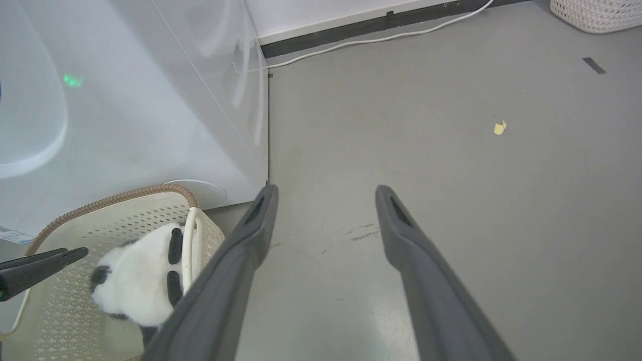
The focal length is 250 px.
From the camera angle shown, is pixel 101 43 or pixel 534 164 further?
pixel 534 164

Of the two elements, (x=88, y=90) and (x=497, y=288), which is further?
(x=497, y=288)

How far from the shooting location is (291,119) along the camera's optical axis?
0.659m

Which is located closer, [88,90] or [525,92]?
[88,90]

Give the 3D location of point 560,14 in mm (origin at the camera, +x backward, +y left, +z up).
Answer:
(-683, -717, 540)

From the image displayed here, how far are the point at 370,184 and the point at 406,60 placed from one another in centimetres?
42.5

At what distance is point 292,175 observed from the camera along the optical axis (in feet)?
1.840

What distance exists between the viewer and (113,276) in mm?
374

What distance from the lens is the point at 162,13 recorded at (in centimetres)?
26.6

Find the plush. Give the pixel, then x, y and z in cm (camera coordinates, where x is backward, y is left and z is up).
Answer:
(135, 280), at (-35.2, 27.2, -12.5)

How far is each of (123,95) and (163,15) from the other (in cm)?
10.0

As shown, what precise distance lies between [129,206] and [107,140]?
0.426 feet

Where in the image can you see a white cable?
(372, 41)

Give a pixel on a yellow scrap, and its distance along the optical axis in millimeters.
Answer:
[500,128], 535 millimeters

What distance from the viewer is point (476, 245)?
1.386 ft

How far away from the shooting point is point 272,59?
820 mm

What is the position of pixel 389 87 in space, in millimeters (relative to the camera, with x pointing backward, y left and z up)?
(-649, -182, 289)

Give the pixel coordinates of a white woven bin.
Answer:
(597, 12)

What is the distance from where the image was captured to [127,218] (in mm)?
424

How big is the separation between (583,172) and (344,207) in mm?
469

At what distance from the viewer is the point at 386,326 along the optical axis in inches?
14.98
